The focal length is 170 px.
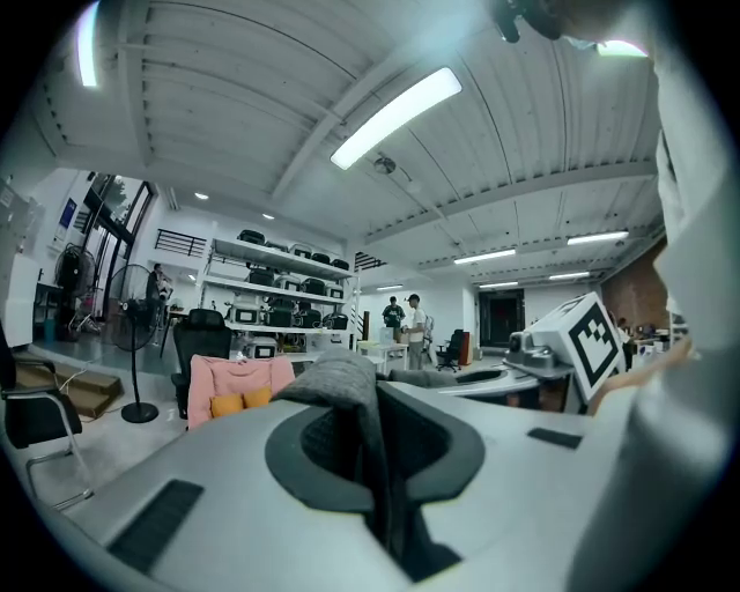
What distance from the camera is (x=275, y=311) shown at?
1908mm

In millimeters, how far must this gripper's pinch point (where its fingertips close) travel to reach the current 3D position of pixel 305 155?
2136

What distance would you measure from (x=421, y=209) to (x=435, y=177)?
69.2 centimetres

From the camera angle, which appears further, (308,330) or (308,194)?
(308,194)

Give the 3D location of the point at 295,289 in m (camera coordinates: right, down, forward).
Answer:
(-0.996, -0.089, 2.232)

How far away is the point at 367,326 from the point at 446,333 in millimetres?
2638

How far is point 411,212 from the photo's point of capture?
2.65 metres

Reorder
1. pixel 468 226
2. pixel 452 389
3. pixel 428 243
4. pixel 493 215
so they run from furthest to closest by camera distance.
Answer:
pixel 428 243 > pixel 468 226 > pixel 493 215 > pixel 452 389

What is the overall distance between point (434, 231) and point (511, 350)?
11.277 ft

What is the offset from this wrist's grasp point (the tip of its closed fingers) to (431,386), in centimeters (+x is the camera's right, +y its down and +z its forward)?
(5.4, 3.8, 5.0)

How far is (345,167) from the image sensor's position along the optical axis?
144.0 cm

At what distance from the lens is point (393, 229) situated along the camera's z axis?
303.5cm

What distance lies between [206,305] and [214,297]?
44.1 cm

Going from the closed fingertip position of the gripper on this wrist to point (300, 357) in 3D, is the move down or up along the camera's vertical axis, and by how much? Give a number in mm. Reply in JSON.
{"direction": "down", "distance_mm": 749}

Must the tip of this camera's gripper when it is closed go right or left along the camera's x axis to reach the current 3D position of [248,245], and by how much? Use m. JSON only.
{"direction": "left", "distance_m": 1.310}

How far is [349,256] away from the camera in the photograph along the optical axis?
317.6 centimetres

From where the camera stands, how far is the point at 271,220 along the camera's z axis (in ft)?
8.26

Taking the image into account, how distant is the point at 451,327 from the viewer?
490.0 cm

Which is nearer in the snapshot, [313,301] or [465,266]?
[313,301]

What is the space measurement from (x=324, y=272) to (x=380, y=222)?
4.647 feet

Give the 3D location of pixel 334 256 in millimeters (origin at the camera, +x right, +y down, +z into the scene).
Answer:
(-677, -771, 3268)

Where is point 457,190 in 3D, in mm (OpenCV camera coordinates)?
(1182, -1443, 2023)

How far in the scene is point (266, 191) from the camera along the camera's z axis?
215.6cm

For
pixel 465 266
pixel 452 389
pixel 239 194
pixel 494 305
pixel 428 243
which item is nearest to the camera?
pixel 452 389

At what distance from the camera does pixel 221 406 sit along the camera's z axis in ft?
2.20

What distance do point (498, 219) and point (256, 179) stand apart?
3.80 metres
